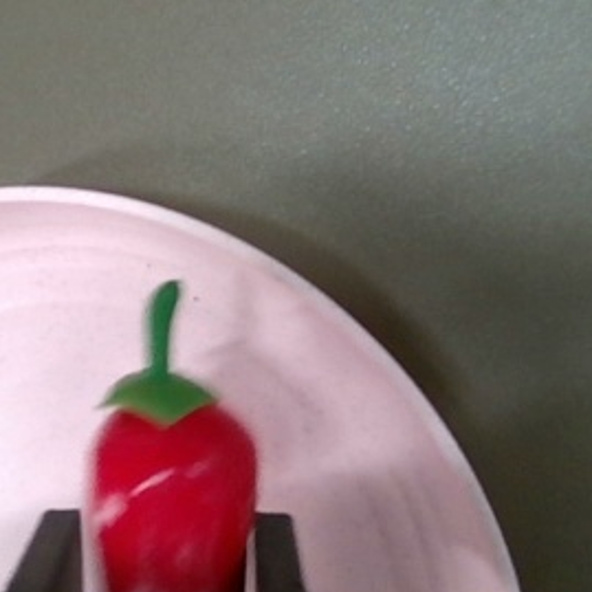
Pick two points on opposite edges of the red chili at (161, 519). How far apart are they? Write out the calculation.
Physical size ~ 2.8 cm
Edges: (91, 519), (251, 519)
Size in the image = 251 - 91 = 160 px
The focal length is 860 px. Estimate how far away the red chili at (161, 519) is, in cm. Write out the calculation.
Distance = focal length * physical size / size in the image = 860 * 2.8 / 160 = 15.1 cm
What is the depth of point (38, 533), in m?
0.150
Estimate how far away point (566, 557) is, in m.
0.177
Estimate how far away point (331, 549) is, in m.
0.187
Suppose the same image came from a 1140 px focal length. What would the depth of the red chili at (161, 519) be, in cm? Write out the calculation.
Distance = focal length * physical size / size in the image = 1140 * 2.8 / 160 = 19.9 cm
